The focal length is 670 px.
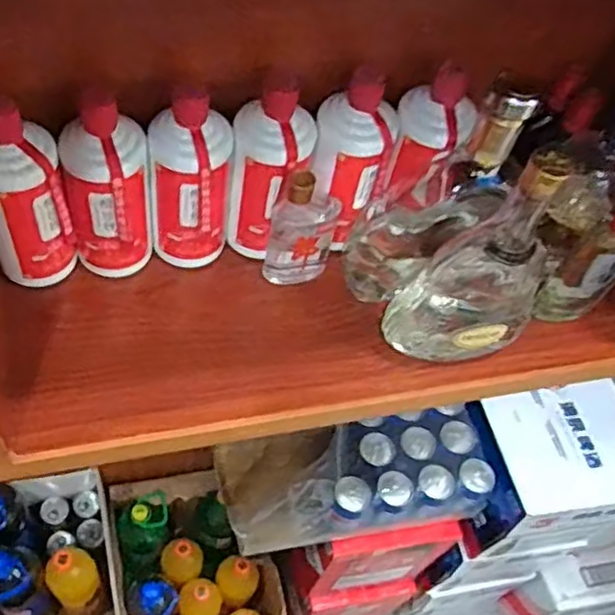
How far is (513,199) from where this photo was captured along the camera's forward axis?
56.6cm

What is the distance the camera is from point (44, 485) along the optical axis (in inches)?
47.01

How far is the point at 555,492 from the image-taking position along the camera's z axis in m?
1.02

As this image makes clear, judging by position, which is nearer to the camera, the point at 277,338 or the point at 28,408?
the point at 28,408

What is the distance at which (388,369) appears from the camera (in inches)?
25.70

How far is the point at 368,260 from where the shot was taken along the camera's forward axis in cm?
69.9

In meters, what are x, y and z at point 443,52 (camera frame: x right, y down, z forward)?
(0.124, -0.237, 0.680)

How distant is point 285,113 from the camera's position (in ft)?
1.97

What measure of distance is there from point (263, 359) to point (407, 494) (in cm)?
44.0

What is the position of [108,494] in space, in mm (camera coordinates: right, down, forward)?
(-381, 358, 1232)

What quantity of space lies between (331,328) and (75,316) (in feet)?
0.83

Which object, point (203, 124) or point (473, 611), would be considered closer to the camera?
point (203, 124)

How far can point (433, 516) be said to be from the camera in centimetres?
103.8

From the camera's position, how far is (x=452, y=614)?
4.759ft

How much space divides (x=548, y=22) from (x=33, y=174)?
0.48m

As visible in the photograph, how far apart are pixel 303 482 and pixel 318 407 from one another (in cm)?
35.8

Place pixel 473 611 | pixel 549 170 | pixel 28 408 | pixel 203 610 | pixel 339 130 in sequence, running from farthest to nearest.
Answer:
pixel 473 611
pixel 203 610
pixel 339 130
pixel 28 408
pixel 549 170

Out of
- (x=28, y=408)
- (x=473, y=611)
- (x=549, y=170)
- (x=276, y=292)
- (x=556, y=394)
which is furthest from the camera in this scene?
(x=473, y=611)

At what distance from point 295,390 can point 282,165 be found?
20.7 centimetres

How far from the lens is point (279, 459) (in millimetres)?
1064

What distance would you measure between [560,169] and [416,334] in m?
0.18

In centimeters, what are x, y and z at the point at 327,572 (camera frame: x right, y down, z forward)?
(3.3, 43.4, 107.8)

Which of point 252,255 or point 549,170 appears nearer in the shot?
point 549,170
